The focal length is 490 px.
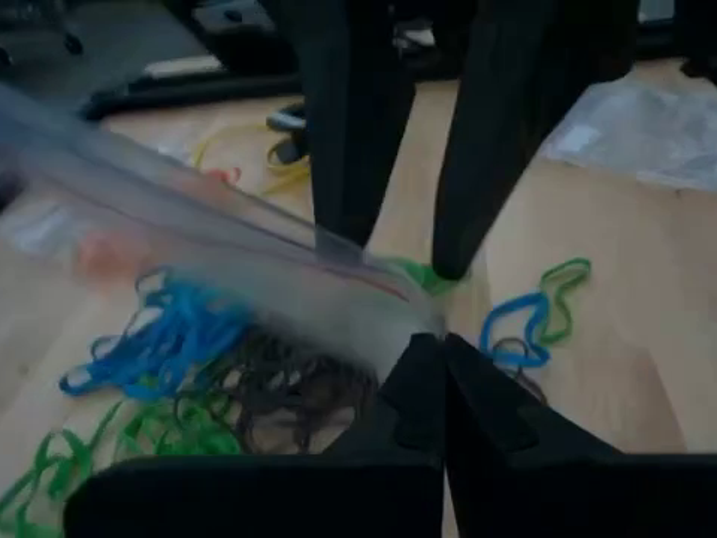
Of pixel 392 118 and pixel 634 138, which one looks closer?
pixel 392 118

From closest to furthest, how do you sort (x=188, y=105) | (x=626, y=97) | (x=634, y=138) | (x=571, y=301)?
(x=571, y=301), (x=634, y=138), (x=626, y=97), (x=188, y=105)

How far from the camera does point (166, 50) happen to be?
10.862 feet

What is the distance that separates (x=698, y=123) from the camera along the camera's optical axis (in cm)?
39.9

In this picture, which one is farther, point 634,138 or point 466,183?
point 634,138

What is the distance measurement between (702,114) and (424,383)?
0.470 meters

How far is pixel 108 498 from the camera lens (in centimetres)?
3.7

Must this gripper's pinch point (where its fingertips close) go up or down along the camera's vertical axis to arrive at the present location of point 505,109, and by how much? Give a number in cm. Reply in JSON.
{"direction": "up", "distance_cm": 5.2}

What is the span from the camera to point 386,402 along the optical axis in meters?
0.073

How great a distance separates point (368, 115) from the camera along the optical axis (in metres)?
0.118

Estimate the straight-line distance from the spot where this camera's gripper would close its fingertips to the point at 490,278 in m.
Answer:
0.225

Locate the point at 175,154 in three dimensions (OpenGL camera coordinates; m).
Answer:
(-0.197, 0.124, -0.544)

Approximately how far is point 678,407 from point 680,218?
16.1cm

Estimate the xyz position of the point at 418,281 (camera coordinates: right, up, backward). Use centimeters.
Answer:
(4.2, -0.9, -32.6)

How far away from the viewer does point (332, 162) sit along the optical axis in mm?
108

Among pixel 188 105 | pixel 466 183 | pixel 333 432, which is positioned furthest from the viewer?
pixel 188 105

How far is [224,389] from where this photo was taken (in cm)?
28.9

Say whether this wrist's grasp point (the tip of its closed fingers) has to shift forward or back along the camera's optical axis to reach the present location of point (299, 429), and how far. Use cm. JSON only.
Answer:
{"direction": "forward", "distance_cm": 15.5}

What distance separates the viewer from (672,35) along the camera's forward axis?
1.668 feet

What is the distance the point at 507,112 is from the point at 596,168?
344 millimetres

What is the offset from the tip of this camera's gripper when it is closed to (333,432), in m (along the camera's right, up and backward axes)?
(-0.032, -0.067, -0.151)

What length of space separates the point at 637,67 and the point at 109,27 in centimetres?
450.5

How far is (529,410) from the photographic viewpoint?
0.223 ft

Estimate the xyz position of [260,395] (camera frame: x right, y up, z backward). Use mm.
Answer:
(-55, -72, -282)

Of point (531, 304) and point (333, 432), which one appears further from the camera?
point (531, 304)

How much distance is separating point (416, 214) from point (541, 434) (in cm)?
33.5

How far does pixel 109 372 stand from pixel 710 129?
497mm
